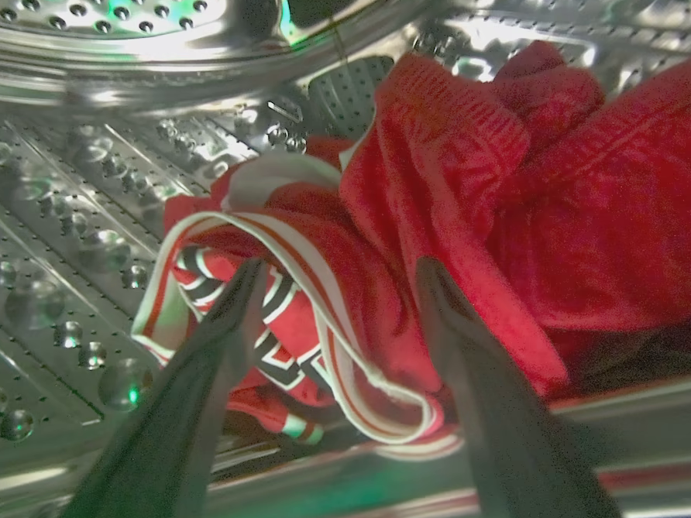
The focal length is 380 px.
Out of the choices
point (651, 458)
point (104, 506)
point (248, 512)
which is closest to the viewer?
point (104, 506)

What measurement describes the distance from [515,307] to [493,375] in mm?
54

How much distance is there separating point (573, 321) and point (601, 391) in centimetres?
2.1

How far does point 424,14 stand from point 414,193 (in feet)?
0.69

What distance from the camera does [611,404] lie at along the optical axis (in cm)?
10.5

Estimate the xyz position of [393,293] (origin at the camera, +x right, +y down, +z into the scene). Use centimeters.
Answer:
(1.6, 1.1, 12.7)

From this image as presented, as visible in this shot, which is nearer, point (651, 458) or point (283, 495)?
point (651, 458)

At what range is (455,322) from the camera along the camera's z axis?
0.08 m

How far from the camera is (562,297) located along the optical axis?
0.12 m

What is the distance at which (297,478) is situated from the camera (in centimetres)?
12.9

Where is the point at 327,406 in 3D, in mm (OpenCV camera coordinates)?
(-7, 55, 143)

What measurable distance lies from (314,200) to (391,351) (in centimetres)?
6.3

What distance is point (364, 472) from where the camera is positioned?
127mm

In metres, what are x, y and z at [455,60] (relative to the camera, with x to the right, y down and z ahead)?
(0.076, -0.136, 0.255)

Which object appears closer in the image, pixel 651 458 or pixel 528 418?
pixel 528 418

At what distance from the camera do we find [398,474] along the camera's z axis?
123mm

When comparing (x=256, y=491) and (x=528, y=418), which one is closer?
(x=528, y=418)

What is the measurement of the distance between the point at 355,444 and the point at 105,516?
92 millimetres

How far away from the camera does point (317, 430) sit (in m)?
0.14

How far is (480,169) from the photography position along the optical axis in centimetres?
12.4

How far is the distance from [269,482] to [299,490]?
11 millimetres

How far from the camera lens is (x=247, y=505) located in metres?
0.12

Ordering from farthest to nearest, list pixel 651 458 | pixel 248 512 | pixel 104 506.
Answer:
pixel 248 512, pixel 651 458, pixel 104 506
